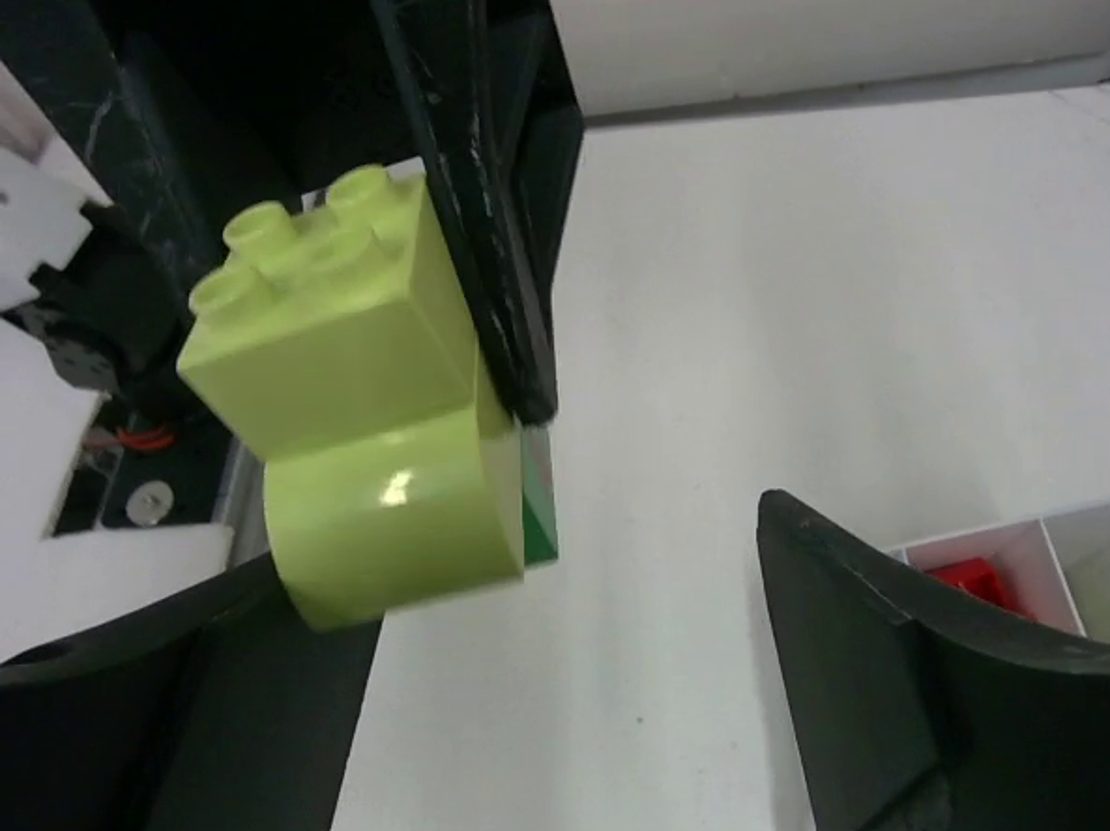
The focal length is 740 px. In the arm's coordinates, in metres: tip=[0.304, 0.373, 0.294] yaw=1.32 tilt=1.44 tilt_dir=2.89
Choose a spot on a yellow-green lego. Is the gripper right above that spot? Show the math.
Yellow-green lego: pixel (330, 349)
Spot straight below the gripper: (576, 510)
Gap right in the image ≈ -0.025 m
Gap up in the image ≈ -0.008 m, ignoring height (the point only appears above the landing spot because of the viewpoint)
Image right, in the arm's axes = (cos(yaw), sin(yaw)) = (cos(1.32), sin(1.32)) = (0.248, 0.969)
Image up, in the arm's axes = (-sin(yaw), cos(yaw)) = (-0.969, 0.248)
Move = gap right · image right + gap up · image up = -0.025 · (0.248, 0.969) + (-0.008) · (-0.969, 0.248) = (0.002, -0.026) m
New position = tip + move = (0.304, 0.373) + (0.002, -0.026) = (0.306, 0.347) m
Length of the move = √(0.002² + (-0.026)²) = 0.026 m
Lined up (within 0.02 m)? 0.026 ≥ 0.02, so no
